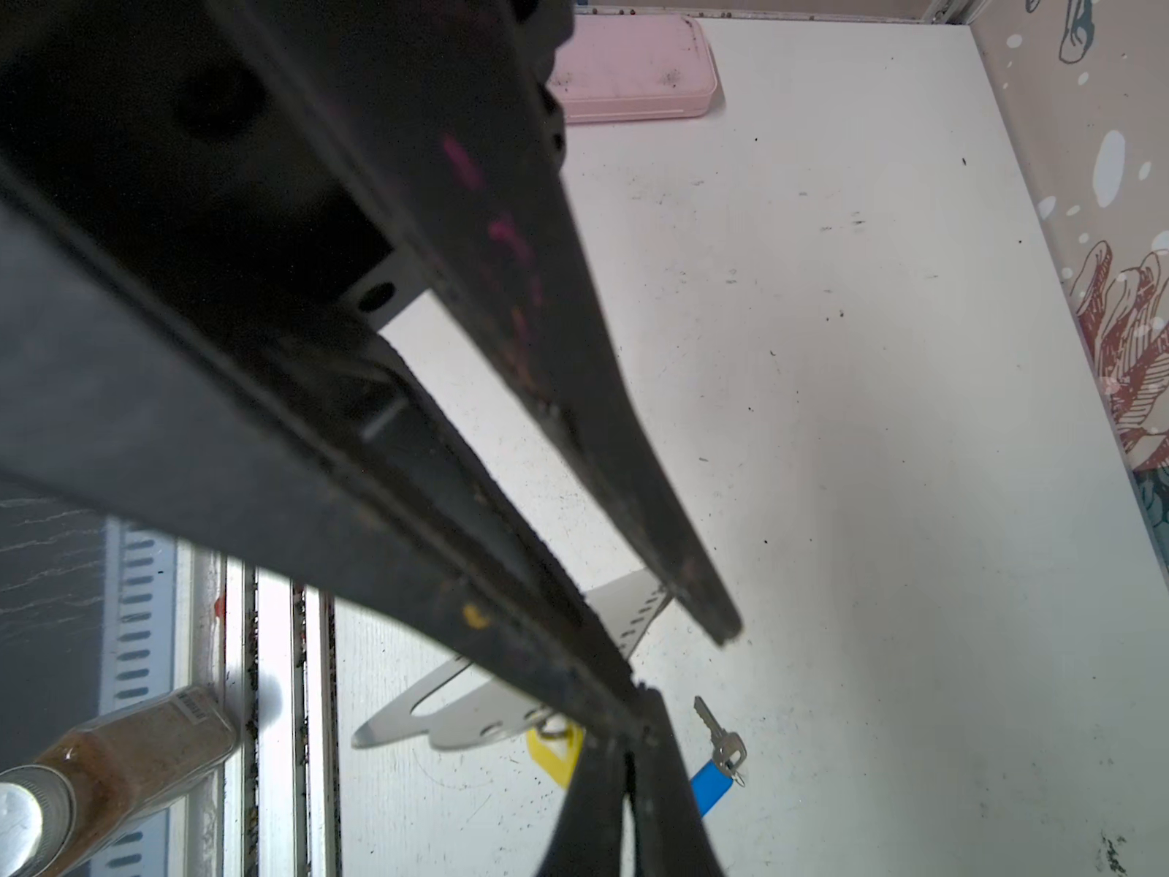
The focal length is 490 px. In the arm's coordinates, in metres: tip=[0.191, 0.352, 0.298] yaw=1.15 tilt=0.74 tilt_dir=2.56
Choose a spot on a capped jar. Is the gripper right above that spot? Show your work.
Capped jar: pixel (104, 766)
Spot straight below the gripper: (568, 609)
Offset right in the picture ≈ -0.223 m
Offset up in the picture ≈ -0.058 m
Picture right, in the arm's axes = (cos(yaw), sin(yaw)) = (cos(1.15), sin(1.15)) = (0.408, 0.913)
Picture up, in the arm's axes = (-sin(yaw), cos(yaw)) = (-0.913, 0.408)
Move = offset right × picture right + offset up × picture up = -0.223 × (0.408, 0.913) + (-0.058) × (-0.913, 0.408) = (-0.038, -0.227) m
New position = tip + move = (0.191, 0.352) + (-0.038, -0.227) = (0.153, 0.125) m
Distance to move = √((-0.038)² + (-0.227)²) = 0.230 m
Lined up (within 0.02 m)? 0.230 ≥ 0.02, so no
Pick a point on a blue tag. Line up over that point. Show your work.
Blue tag: pixel (712, 787)
Spot straight below the gripper: (568, 609)
Offset right in the picture ≈ 0.107 m
Offset up in the picture ≈ -0.116 m
Picture right, in the arm's axes = (cos(yaw), sin(yaw)) = (cos(1.15), sin(1.15)) = (0.408, 0.913)
Picture up, in the arm's axes = (-sin(yaw), cos(yaw)) = (-0.913, 0.408)
Move = offset right × picture right + offset up × picture up = 0.107 × (0.408, 0.913) + (-0.116) × (-0.913, 0.408) = (0.150, 0.050) m
New position = tip + move = (0.191, 0.352) + (0.150, 0.050) = (0.341, 0.402) m
Distance to move = √(0.150² + 0.050²) = 0.158 m
Lined up before the move (within 0.02 m)? 0.158 ≥ 0.02, so no
